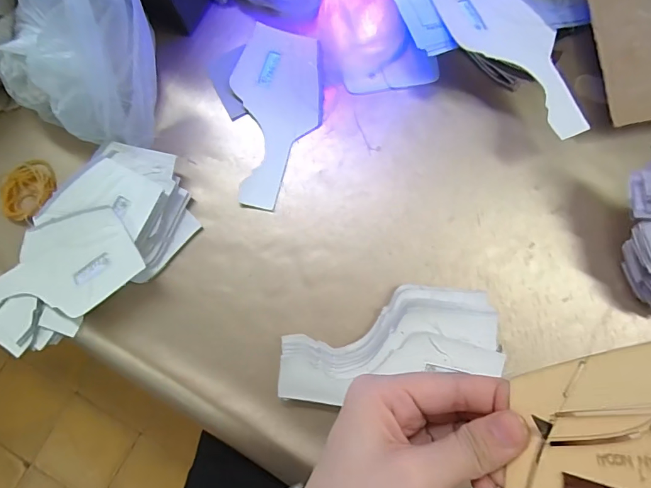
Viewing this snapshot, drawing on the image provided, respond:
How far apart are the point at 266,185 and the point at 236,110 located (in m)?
0.074

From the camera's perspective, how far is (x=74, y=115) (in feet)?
1.058

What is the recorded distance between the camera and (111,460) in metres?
0.974

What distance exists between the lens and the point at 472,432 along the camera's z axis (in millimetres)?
176

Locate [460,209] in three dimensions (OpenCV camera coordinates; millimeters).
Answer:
(118, -30, 365)

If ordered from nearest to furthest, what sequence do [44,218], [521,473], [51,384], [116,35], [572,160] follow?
[521,473] → [116,35] → [44,218] → [572,160] → [51,384]

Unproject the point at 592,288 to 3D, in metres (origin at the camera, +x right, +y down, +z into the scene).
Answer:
(0.226, 0.038, 0.353)

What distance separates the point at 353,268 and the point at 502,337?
0.138m

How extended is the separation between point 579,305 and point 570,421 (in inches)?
8.93

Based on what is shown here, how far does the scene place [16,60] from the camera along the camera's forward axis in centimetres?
31.7

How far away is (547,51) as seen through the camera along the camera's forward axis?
0.342m

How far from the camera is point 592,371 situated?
0.156 meters

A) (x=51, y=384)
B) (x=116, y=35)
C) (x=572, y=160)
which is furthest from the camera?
(x=51, y=384)

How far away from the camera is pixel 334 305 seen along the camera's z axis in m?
0.352

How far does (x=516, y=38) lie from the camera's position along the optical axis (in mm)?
343

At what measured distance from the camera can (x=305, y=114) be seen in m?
0.374

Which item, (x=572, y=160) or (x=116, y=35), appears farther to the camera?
(x=572, y=160)

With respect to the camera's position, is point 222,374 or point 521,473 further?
point 222,374

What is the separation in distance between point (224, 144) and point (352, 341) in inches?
8.22

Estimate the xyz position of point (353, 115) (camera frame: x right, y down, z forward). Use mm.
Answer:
(25, -116, 375)

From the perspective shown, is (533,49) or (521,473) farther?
(533,49)

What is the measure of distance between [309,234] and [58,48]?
23.0cm

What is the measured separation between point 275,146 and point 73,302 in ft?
0.690
